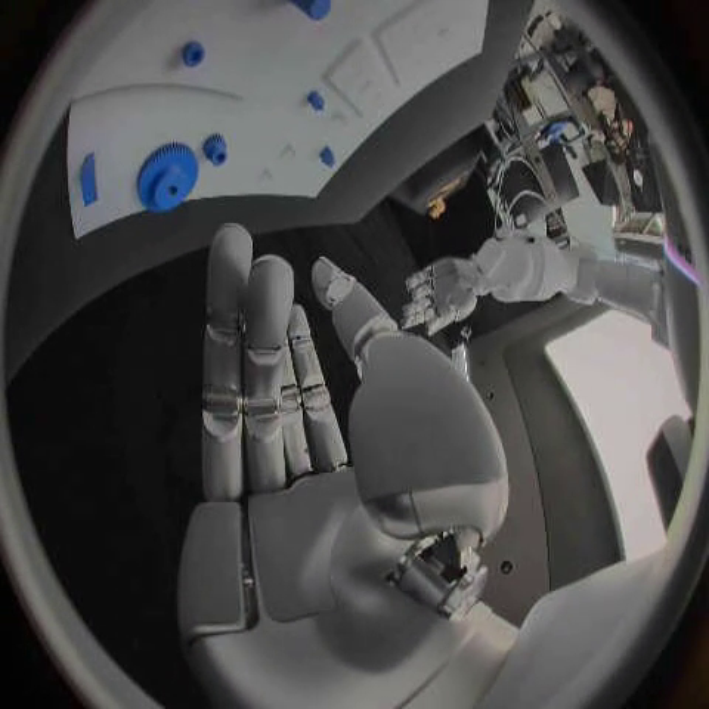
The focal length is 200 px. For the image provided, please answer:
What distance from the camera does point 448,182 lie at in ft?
3.860

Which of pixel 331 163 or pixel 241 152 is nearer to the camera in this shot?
pixel 241 152

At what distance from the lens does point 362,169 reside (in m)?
0.386

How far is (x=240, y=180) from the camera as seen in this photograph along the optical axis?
0.641 ft

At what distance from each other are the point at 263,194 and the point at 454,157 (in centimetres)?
137.3

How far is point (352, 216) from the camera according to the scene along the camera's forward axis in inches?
26.39

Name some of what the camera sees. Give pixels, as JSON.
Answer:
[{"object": "gear", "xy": [166, 176]}]

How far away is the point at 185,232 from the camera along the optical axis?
0.647 ft

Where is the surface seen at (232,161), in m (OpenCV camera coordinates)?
(-0.129, -0.173, 0.161)

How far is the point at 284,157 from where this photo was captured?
0.211 m

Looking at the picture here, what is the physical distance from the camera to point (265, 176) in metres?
0.221

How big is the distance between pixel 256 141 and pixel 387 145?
31.4 centimetres

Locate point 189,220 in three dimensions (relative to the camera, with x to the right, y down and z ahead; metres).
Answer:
(-0.204, -0.138, 0.187)

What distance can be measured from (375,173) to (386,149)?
3.67 inches

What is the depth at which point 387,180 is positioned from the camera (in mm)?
538

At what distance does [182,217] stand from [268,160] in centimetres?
12.3
